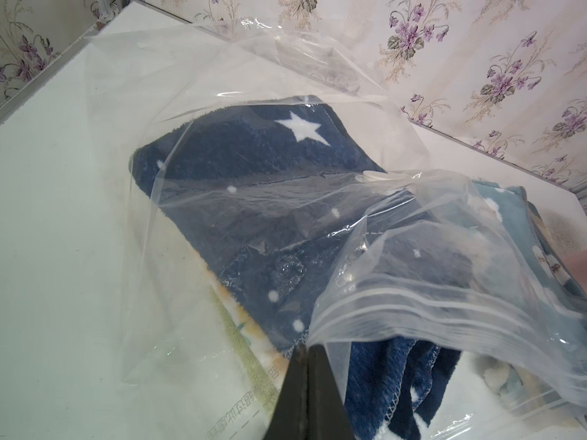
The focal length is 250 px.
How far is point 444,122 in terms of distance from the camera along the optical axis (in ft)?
1.849

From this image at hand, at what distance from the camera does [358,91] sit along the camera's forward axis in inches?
20.54

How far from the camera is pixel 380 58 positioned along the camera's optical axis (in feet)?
1.587

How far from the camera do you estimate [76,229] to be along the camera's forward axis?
0.878ft

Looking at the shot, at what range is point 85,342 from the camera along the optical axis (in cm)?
23.1

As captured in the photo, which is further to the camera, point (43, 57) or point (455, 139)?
point (455, 139)

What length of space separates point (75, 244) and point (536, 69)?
787 mm

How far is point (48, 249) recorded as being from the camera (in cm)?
25.4

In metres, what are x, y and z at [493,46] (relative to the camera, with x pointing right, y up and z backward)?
(0.382, 0.309, -0.436)

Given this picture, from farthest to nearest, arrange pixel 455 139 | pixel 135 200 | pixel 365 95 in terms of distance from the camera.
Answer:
pixel 455 139, pixel 365 95, pixel 135 200

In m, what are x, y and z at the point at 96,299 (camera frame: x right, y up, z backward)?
(-0.183, -0.069, -0.246)

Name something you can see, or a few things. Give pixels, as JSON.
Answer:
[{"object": "round white valve cap", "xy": [377, 178]}]

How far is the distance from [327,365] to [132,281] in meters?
0.247

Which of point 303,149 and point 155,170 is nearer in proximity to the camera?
point 155,170

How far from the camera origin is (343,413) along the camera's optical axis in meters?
0.063

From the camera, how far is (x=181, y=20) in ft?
1.564

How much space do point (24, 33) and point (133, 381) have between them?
46.1 centimetres

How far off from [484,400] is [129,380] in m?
0.399
